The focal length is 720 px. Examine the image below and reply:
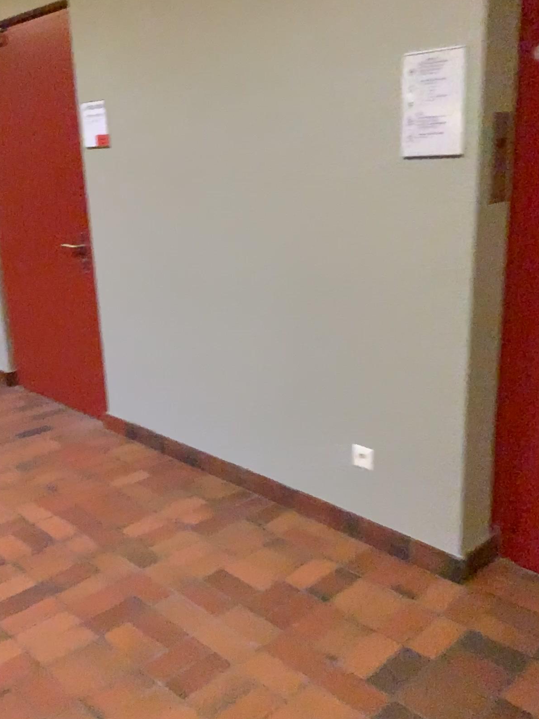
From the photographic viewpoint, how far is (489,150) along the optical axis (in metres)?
2.16

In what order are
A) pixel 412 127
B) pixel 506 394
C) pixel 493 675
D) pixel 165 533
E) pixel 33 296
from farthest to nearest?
pixel 33 296
pixel 165 533
pixel 506 394
pixel 412 127
pixel 493 675

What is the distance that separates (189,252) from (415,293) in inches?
46.3

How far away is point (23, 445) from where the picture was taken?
12.2 feet

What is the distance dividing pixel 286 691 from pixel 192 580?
63cm

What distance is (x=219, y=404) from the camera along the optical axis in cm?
323

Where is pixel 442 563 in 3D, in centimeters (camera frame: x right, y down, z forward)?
(60, 71, 253)

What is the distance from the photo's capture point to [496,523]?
8.42 feet

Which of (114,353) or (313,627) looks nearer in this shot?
(313,627)

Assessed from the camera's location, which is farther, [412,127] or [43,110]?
[43,110]

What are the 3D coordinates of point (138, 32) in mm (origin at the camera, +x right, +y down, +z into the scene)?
(-565, -1409, 3062)

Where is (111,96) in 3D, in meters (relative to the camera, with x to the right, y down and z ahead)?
(-0.74, -1.22, 3.30)

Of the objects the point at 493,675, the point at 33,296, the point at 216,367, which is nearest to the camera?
the point at 493,675

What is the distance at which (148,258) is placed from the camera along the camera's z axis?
338 cm

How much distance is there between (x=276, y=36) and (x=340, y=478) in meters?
1.65

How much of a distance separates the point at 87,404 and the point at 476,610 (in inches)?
100

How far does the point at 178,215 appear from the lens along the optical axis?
315 cm

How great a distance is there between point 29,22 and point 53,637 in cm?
304

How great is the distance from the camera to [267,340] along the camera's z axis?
292 cm

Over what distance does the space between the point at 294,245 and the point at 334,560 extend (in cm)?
117

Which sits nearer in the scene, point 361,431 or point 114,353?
point 361,431

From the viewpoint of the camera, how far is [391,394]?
2528 mm

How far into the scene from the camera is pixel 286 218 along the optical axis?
2.70m
